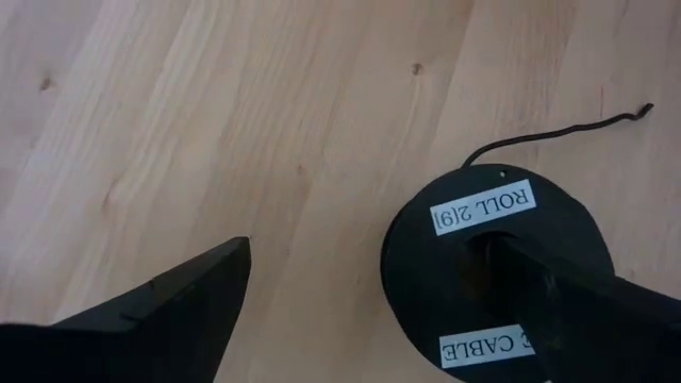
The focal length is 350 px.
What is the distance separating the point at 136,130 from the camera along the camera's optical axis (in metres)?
0.16

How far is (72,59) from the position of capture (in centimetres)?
16.4

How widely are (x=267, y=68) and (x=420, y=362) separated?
140 millimetres

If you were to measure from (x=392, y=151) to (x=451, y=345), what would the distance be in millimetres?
78

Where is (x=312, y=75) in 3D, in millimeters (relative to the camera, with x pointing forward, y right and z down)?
(155, -14, -54)

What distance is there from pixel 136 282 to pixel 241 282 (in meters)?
0.07

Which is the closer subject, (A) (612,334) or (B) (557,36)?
(A) (612,334)

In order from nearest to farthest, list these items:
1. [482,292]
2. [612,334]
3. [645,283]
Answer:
[612,334]
[482,292]
[645,283]

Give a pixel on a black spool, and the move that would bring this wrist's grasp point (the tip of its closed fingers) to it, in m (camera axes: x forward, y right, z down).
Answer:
(426, 275), offset (-0.004, 0.016, 0.006)

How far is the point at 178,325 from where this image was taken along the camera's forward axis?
6.8 cm

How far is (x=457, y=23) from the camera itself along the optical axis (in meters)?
0.15

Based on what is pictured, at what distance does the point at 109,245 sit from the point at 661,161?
0.767 ft

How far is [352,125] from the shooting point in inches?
5.89

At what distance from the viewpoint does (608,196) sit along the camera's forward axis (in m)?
0.14

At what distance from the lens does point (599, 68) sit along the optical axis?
147 mm

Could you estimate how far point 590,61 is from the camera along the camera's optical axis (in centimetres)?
14.8

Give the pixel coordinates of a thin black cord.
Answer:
[564,132]

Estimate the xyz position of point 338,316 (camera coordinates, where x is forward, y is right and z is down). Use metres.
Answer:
(0.137, -0.002, 0.049)
